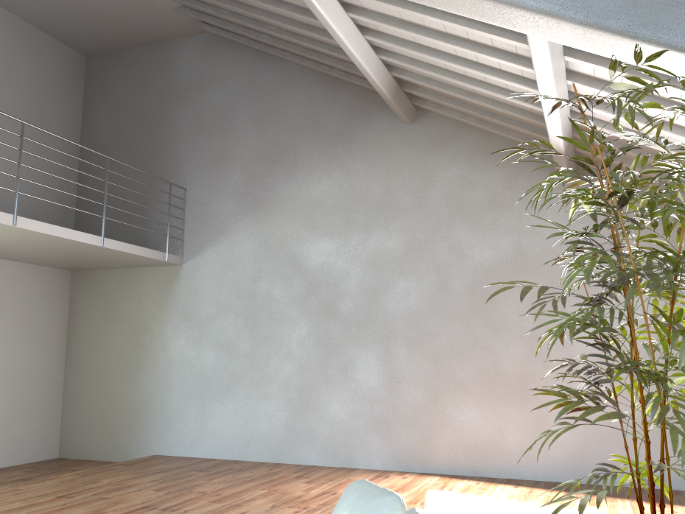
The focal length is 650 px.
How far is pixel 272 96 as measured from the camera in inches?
344

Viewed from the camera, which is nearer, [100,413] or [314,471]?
[314,471]

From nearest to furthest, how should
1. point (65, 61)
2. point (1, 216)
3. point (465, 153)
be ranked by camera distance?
point (1, 216)
point (465, 153)
point (65, 61)

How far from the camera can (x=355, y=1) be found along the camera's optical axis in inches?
219

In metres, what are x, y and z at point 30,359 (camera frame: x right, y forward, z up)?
(-4.17, 8.78, -1.37)

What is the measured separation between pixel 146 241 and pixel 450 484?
17.1 feet

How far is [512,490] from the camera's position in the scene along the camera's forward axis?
634 cm

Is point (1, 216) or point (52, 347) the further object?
point (52, 347)

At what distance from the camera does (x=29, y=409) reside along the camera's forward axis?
8706mm

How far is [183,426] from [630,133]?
23.9ft

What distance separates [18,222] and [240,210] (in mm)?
2913

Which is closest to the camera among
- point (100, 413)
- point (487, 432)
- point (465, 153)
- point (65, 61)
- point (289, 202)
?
point (487, 432)

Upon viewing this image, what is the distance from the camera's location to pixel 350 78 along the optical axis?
8.03m

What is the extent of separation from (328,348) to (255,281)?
4.37 ft

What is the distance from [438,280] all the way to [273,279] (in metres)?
2.14

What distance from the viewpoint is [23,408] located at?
28.3ft

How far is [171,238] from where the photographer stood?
8985 mm

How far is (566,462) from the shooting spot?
22.2ft

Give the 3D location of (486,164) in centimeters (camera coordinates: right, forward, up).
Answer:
(166, 753, 107)

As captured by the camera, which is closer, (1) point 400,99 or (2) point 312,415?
(1) point 400,99

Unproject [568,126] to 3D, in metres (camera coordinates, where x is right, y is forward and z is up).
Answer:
(1.99, 5.73, 1.15)

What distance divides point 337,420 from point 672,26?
596cm

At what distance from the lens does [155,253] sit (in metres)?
8.31
